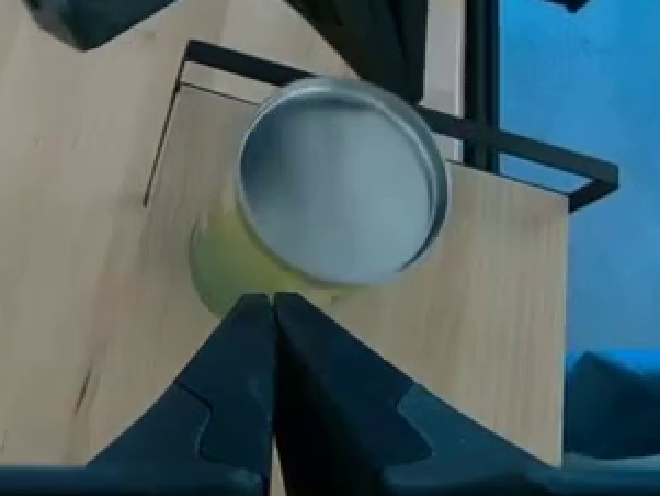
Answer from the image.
Operator: Tell me how far it is between the spot at 209,183 and the spot at 643,139. Report lengths in inches. Just the number.
Robot: 64.5
Operator: Tell me how far it is between the spot at 7,27 and the spot at 547,345. Report lengths in inches. Just the number.
Robot: 15.2
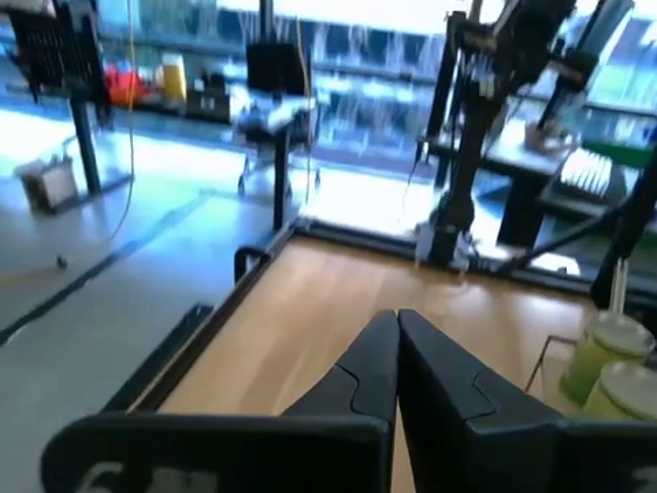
Operator: Tell me how far it is between the spot at 117,54 and the spot at 463,192. Report lengths in inches. Just the number.
Robot: 139.2
Operator: Tell me how far it is between the spot at 589,259 and the spot at 418,117. Report lengths in inches. Just the number.
Robot: 100.6
